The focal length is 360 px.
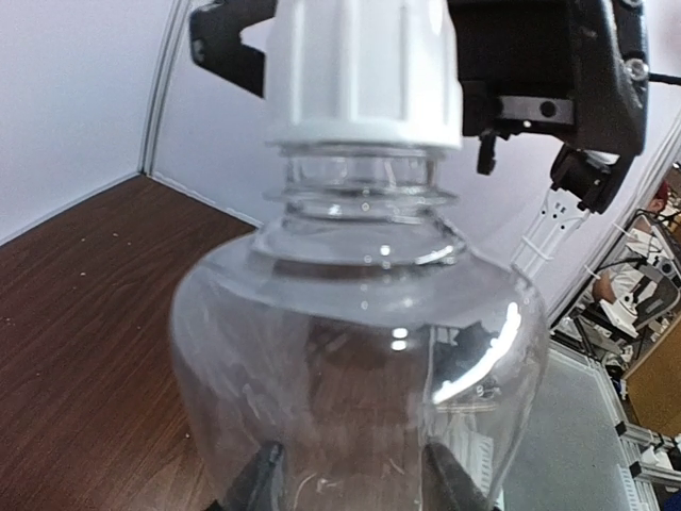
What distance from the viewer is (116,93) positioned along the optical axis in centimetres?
53.9

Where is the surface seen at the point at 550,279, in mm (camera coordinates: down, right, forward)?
(28, 431, 688)

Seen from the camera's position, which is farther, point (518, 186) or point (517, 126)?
point (518, 186)

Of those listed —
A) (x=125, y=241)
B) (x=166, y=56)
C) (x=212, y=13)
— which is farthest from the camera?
(x=166, y=56)

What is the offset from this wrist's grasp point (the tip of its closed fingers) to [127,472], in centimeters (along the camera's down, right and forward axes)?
(14.5, -21.6, 16.7)

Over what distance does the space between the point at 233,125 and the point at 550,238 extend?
0.619 m

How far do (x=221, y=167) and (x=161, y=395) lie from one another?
52.5 centimetres

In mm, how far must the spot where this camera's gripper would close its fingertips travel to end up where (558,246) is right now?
444

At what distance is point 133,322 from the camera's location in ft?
1.328

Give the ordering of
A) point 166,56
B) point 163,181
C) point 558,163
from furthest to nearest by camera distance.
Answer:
point 163,181
point 166,56
point 558,163

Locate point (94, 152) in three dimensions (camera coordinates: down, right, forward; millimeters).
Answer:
(-222, -500, 553)

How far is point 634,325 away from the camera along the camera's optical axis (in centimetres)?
107.6

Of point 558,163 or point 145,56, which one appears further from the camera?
point 145,56

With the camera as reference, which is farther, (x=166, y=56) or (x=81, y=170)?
(x=166, y=56)

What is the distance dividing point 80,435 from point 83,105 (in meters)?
0.539

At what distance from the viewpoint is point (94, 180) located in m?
0.587

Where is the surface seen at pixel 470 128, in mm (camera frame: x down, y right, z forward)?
(-48, 42, 114)

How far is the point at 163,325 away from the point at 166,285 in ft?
0.255

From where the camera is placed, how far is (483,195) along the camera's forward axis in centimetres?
65.7

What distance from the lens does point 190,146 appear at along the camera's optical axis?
0.714 m

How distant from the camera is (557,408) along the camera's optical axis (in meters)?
0.583

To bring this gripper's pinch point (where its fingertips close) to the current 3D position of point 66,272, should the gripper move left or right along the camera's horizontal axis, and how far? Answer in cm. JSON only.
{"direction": "left", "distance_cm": 41.5}

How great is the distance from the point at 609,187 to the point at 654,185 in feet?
1.085

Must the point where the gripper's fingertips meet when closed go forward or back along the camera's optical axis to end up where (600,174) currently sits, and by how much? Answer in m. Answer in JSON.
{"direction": "forward", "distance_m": 0.278}

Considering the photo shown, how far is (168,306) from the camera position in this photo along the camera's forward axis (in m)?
0.454

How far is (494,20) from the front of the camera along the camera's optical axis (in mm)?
93

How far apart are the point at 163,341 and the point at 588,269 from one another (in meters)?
0.788
